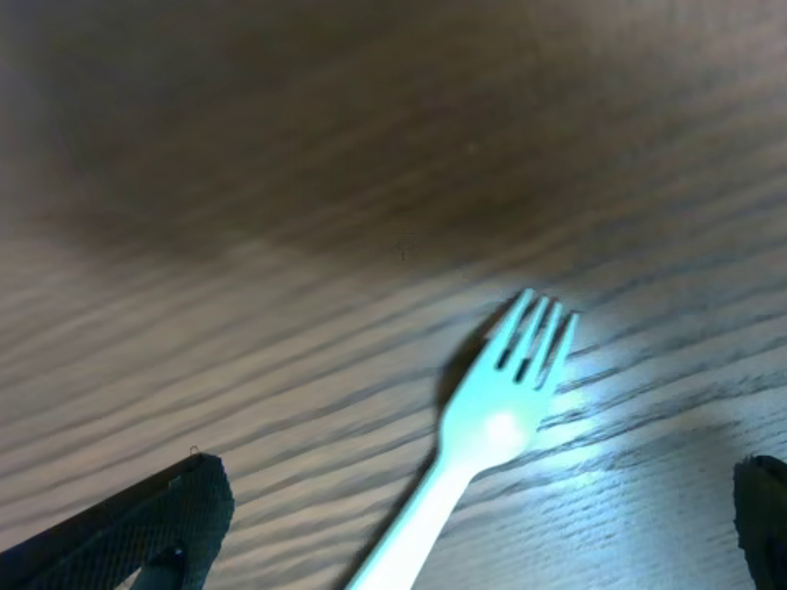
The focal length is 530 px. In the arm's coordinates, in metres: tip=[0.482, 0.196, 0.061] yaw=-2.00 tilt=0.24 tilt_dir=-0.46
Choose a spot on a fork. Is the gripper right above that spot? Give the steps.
Fork: pixel (499, 402)
Where the gripper would land: (467, 367)
Error right in the image ≈ 0.009 m
Error up in the image ≈ -0.010 m
Image right, in the arm's axes = (cos(yaw), sin(yaw)) = (cos(-2.00), sin(-2.00)) = (-0.416, -0.909)
Image up, in the arm's axes = (-sin(yaw), cos(yaw)) = (0.909, -0.416)
Move = error right × image right + error up × image up = 0.009 × (-0.416, -0.909) + (-0.010) × (0.909, -0.416) = (-0.013, -0.004) m
Target = tip + move = (0.482, 0.196) + (-0.013, -0.004) = (0.469, 0.192) m
Length of the move = √((-0.013)² + (-0.004)²) = 0.014 m
Lined up (within 0.02 m)? 0.014 < 0.02, so yes
